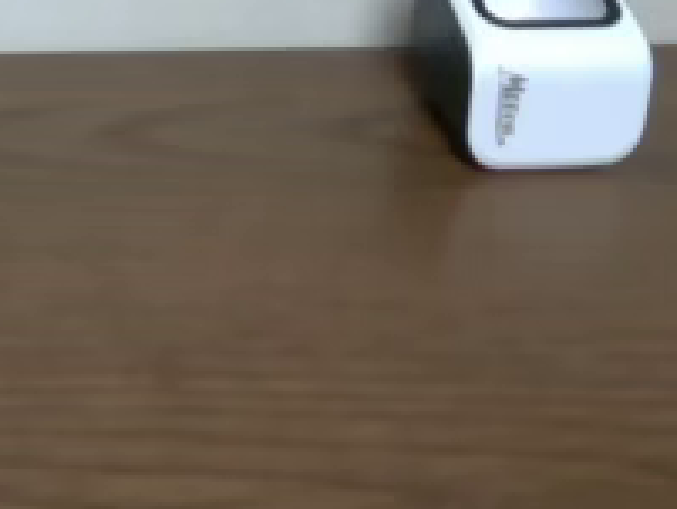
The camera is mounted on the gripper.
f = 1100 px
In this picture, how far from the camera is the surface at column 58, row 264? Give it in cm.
roughly 41.8cm
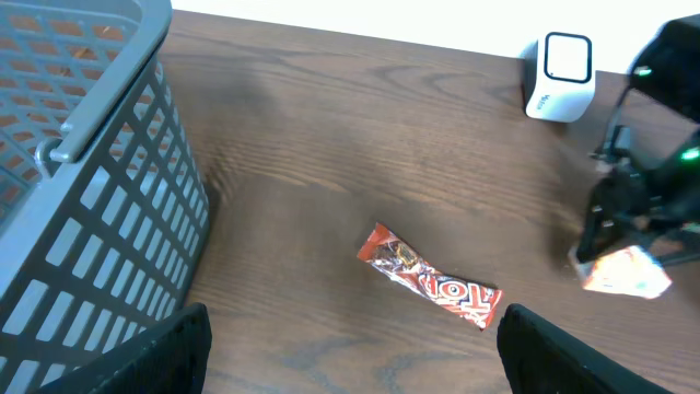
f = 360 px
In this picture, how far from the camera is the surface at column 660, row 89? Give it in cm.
roughly 29.3cm
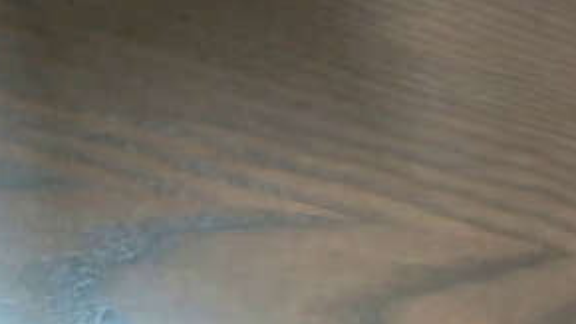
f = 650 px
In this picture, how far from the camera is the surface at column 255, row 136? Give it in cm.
roughly 23.9cm
